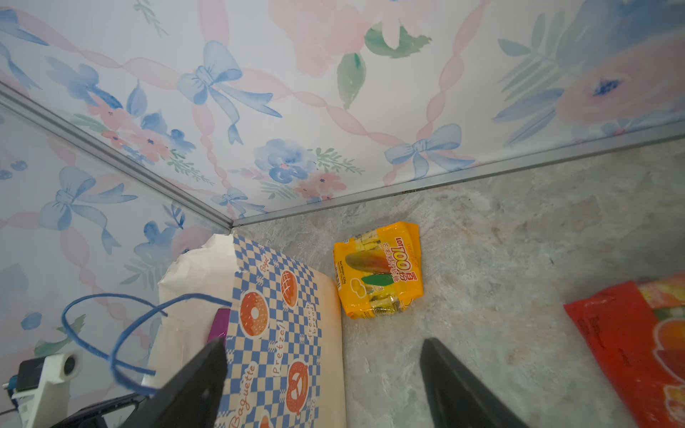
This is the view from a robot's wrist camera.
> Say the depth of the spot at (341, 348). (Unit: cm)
45.1 cm
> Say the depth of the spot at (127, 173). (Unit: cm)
64.7 cm
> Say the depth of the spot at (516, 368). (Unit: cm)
32.5 cm
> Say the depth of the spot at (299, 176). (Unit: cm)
61.3 cm
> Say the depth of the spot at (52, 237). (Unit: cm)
52.1 cm
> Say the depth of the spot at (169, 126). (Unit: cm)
52.8 cm
